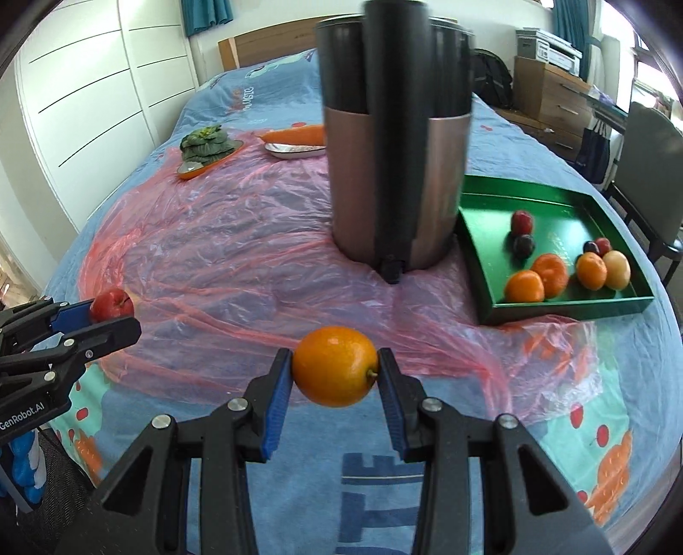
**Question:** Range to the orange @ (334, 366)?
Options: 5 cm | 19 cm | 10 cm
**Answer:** 10 cm

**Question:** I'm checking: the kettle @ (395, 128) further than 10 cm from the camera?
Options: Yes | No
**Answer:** Yes

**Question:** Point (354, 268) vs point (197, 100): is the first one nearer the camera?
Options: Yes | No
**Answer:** Yes

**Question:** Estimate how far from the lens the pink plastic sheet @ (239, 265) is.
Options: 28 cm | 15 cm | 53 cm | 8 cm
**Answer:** 28 cm

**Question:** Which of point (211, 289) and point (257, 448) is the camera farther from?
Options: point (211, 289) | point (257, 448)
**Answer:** point (211, 289)

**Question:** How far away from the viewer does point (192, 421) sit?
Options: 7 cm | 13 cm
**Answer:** 7 cm

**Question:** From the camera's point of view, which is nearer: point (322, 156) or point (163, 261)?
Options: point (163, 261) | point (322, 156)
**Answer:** point (163, 261)

